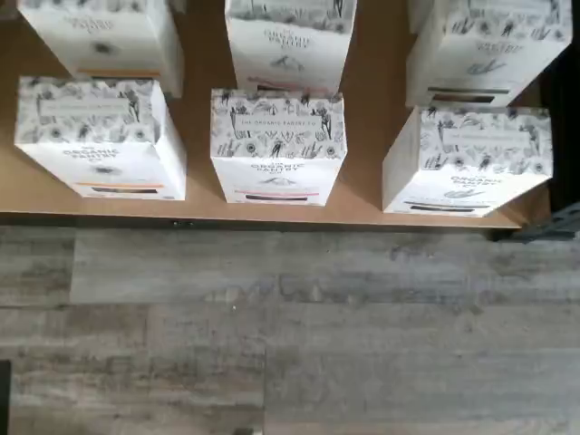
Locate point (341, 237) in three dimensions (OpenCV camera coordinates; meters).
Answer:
(0.058, 0.014, 0.726)

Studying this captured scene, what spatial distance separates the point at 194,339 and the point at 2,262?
0.866ft

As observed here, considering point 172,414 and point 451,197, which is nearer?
point 451,197

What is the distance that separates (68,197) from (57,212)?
22mm

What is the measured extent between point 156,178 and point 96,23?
6.23 inches

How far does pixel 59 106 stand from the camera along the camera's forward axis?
0.479 meters

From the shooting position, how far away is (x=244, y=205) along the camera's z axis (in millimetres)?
656

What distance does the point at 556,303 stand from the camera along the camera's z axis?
2.365 ft

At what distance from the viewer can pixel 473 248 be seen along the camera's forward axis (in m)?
0.731

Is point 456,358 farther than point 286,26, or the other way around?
point 456,358

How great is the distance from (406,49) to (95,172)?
0.419 metres

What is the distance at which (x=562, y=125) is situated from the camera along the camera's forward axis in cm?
64.9

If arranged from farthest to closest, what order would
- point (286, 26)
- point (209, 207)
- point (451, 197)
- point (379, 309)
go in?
point (379, 309), point (209, 207), point (451, 197), point (286, 26)

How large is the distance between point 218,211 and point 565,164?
0.403 m

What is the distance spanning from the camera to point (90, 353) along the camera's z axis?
0.680 metres

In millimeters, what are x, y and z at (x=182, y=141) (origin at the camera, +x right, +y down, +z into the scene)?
(-142, -105, 673)

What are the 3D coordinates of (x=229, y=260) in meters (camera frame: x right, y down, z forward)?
(-0.089, 0.043, 0.713)

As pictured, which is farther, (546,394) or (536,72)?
(546,394)

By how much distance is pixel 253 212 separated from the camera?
0.656m

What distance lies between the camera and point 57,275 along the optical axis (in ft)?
2.294

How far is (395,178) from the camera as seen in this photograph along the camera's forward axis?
1.932ft

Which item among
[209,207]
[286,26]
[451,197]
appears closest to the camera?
[286,26]

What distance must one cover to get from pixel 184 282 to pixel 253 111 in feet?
0.976
